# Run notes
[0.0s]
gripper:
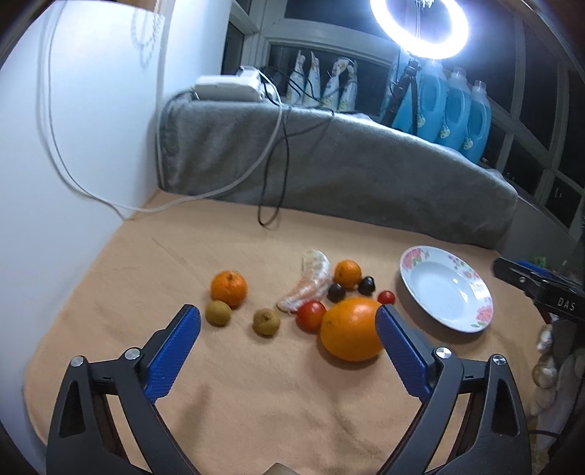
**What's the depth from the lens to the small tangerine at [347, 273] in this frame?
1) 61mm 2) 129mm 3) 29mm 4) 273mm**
4

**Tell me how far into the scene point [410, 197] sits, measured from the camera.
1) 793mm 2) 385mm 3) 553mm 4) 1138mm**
2

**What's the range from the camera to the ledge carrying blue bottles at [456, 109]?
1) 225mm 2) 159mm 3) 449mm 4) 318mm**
3

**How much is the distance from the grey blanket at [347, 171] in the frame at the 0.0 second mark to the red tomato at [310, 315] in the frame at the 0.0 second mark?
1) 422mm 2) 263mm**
2

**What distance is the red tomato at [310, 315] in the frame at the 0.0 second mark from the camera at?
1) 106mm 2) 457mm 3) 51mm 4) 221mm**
4

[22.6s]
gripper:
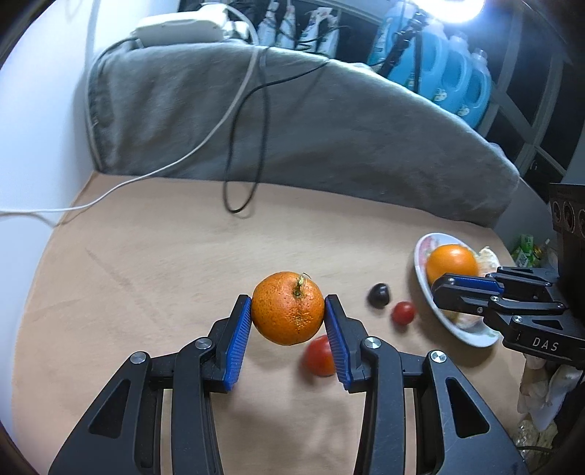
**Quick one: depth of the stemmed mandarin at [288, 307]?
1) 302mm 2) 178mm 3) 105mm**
3

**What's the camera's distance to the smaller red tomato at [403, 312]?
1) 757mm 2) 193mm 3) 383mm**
2

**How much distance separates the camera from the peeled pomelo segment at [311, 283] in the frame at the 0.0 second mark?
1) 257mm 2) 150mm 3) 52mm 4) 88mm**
1

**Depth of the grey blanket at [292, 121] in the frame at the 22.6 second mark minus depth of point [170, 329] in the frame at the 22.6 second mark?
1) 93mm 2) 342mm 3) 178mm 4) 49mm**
1

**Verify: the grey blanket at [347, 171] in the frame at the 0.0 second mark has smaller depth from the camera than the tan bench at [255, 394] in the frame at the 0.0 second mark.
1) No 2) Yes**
1

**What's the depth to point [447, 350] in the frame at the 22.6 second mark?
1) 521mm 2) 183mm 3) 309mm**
2

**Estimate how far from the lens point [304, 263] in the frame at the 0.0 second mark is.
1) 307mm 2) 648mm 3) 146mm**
1

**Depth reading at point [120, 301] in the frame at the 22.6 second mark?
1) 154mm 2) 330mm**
1

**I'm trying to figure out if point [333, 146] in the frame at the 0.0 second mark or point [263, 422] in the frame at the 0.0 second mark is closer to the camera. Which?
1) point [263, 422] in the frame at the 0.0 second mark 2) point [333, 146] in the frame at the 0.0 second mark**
1

